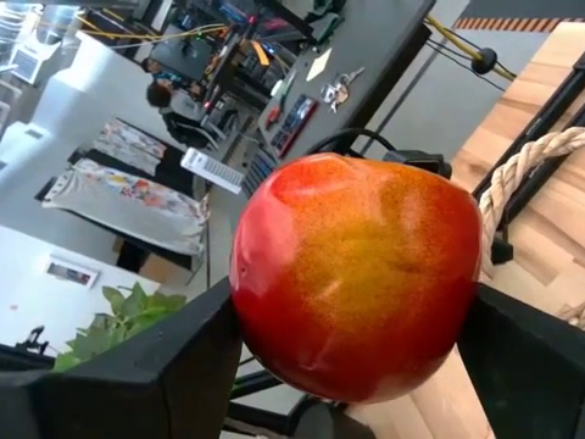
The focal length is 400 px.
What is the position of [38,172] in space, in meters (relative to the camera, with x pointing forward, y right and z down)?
(4.384, -2.723, -0.505)

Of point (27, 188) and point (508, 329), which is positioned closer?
point (508, 329)

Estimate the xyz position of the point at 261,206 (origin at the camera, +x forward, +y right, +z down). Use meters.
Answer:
(0.091, -0.007, -0.003)

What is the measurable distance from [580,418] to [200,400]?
2.50 inches

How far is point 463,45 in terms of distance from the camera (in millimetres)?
961

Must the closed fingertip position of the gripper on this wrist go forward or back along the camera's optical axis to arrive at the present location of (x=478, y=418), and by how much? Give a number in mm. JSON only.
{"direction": "forward", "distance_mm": 340}

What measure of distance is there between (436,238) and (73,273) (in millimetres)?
5117

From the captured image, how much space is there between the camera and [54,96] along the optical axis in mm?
4368

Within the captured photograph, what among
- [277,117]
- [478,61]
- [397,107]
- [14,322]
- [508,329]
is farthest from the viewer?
[14,322]

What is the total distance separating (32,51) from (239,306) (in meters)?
4.906

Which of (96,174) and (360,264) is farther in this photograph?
(96,174)

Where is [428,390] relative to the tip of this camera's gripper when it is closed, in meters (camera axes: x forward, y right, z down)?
(0.413, 0.167, 0.212)

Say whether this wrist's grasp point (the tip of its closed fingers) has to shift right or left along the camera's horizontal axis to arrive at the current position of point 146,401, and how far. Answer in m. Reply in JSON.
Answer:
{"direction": "left", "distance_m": 0.036}

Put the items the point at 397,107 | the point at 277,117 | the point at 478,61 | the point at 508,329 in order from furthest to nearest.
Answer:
the point at 397,107 → the point at 277,117 → the point at 478,61 → the point at 508,329

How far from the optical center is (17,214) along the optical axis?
434.1 centimetres

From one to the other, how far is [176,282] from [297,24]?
3.853m

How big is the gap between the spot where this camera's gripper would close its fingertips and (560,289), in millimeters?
430

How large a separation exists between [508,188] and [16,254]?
513.1cm

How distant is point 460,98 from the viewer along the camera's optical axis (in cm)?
206.8

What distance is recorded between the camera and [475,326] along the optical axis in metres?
0.089

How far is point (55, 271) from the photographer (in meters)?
4.459

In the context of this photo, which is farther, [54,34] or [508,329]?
[54,34]

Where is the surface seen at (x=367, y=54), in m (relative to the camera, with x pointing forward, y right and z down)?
(0.816, 0.157, -0.344)

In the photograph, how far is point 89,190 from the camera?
384.4cm

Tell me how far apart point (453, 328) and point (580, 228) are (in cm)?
46.0

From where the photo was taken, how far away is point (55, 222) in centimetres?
450.5

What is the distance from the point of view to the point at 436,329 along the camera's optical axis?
0.270 feet
